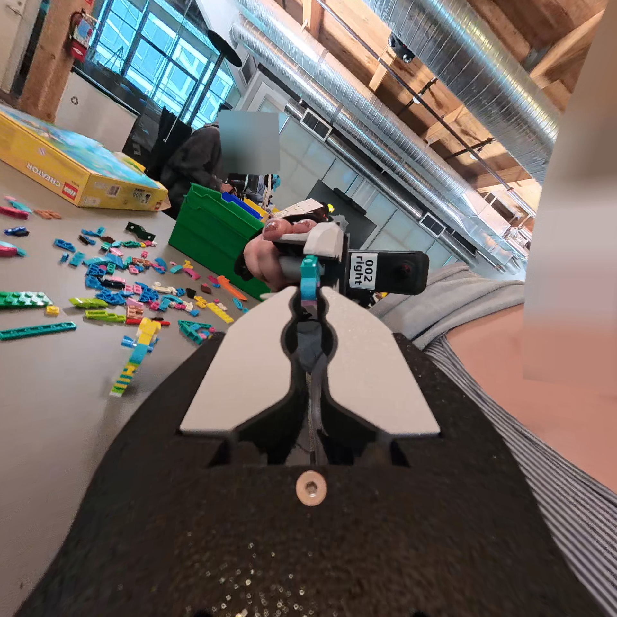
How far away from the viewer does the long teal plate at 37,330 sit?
approximately 20.3 cm
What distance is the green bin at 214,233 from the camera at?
approximately 51.6 cm
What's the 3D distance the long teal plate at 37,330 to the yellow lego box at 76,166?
approximately 34.0 cm
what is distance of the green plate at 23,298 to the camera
approximately 21.6 cm
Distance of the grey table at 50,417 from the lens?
approximately 16.5 cm
